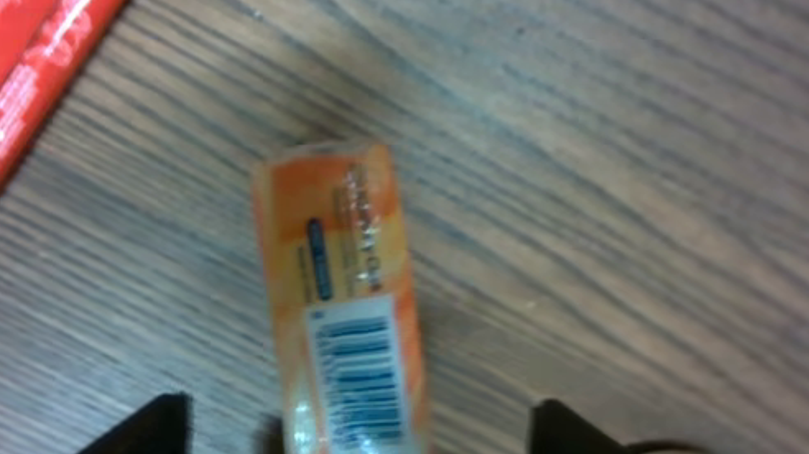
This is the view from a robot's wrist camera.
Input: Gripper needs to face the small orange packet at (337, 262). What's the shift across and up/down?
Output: left by 0.005 m and up by 0.026 m
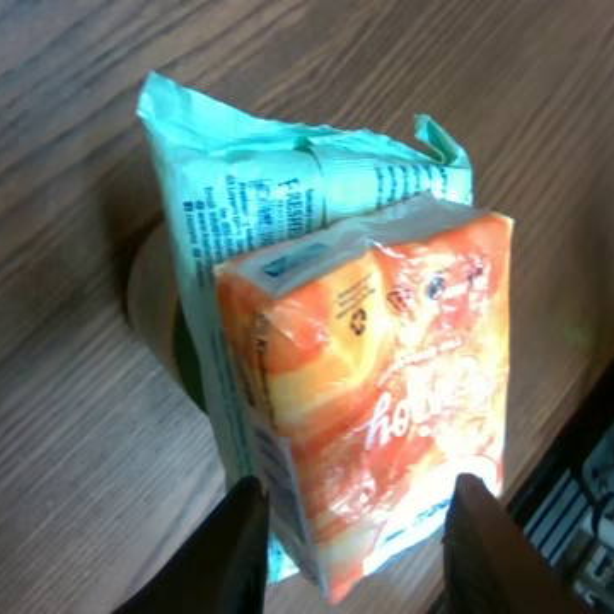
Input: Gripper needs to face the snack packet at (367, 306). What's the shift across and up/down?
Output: right by 0.004 m and up by 0.031 m
